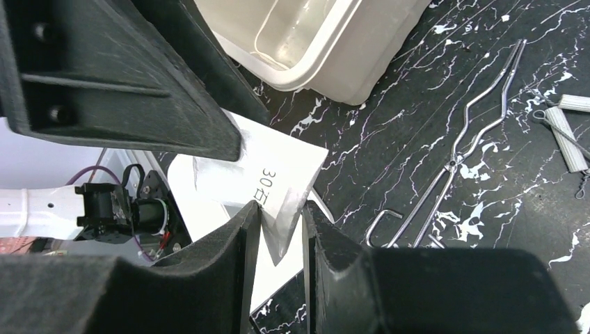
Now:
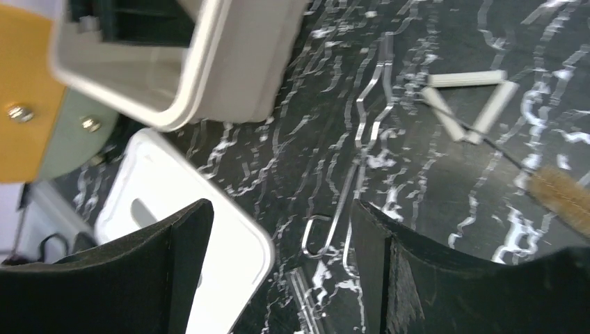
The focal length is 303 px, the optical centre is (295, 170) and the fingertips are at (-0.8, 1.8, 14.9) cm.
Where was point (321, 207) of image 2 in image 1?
[396, 204]
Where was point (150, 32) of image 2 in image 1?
out of view
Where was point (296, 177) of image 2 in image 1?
[376, 167]
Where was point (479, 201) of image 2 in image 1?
[582, 241]
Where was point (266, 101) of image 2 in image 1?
[367, 87]
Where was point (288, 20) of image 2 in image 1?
[412, 11]
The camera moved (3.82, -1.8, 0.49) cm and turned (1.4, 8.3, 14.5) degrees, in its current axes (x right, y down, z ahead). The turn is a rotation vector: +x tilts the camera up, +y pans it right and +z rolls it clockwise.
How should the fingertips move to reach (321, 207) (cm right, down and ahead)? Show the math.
Same point in image 1: (396, 204)
Lens distortion: small
Corrected for the turn = (396, 204) rotated by (-1.4, -8.3, -14.5) degrees = (356, 190)
Disparity in x = 356 - 321 = 35 px
Pixels from centre = 356 - 295 = 61 px
Depth = (focal length * move right - pixels from centre * move ahead) / disparity = (303 * 3.82 - 61 * 0.49) / 35 = (1157.46 - 29.89) / 35 = 1127.57 / 35 = 32.2 cm
Right of the camera = (x - centre x) * depth / focal length = (321 - 295) * 32.2 / 303 = 2.8 cm
Down from the camera = (y - centre y) * depth / focal length = (207 - 170) * 32.2 / 303 = 3.9 cm
Offset = (right, down, depth) - fingertips = (2.8, 3.9, 32.2) - (-0.8, 1.8, 14.9) = (3.6, 2.1, 17.3) cm
Between the fingers? no
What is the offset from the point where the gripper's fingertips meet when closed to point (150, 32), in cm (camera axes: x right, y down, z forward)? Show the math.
Same point in image 1: out of view, so can't triangulate
Depth by eye ≈ 23.9 cm
Right of the camera ≈ -11.6 cm
Down from the camera ≈ -11.0 cm
Offset = (right, down, depth) - fingertips = (-11.6, -11.0, 23.9) - (-0.8, 1.8, 14.9) = (-10.8, -12.8, 9.0) cm
Between the fingers? no
